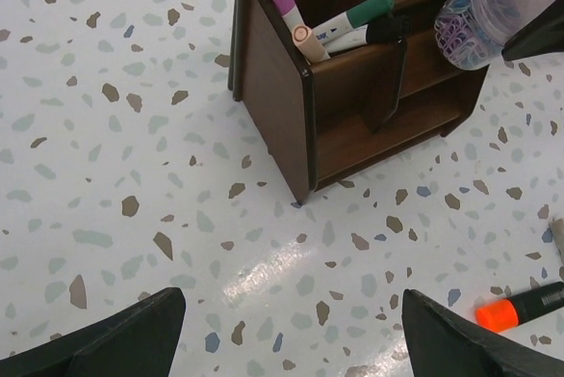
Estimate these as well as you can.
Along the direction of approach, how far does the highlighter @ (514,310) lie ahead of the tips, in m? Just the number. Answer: 0.096
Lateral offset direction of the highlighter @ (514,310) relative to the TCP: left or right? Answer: right
